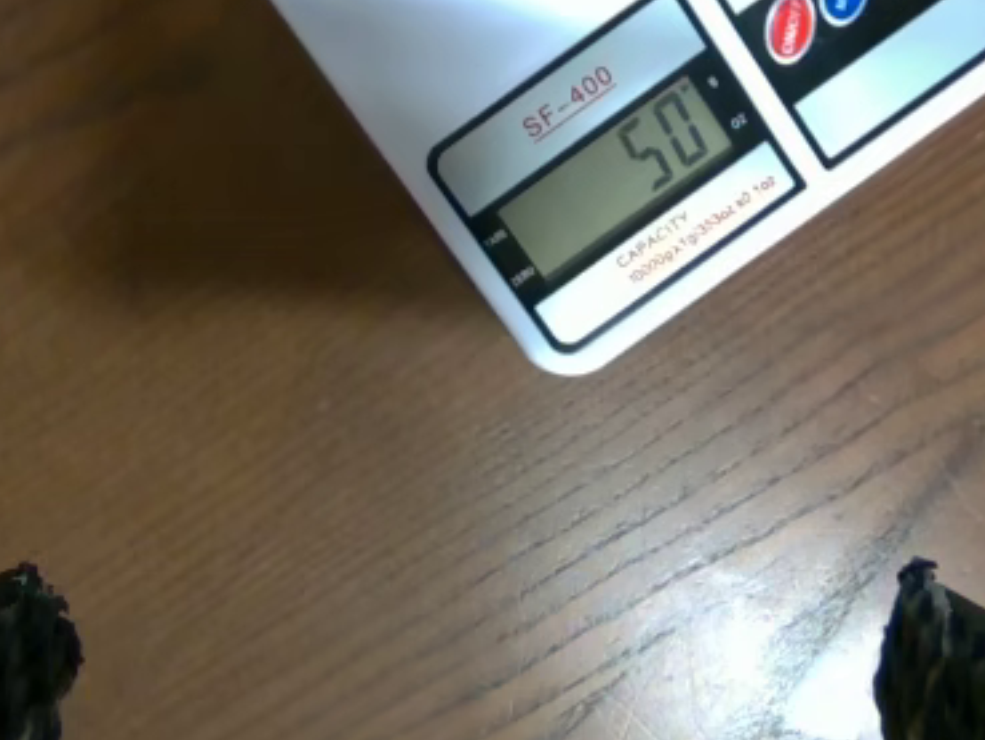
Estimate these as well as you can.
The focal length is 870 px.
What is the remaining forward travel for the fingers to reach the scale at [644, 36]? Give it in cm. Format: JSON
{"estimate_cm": 12.8}
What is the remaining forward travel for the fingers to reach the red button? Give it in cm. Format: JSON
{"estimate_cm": 13.1}
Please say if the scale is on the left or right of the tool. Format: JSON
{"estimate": "right"}
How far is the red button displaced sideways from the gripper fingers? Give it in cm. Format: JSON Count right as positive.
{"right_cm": 6.9}
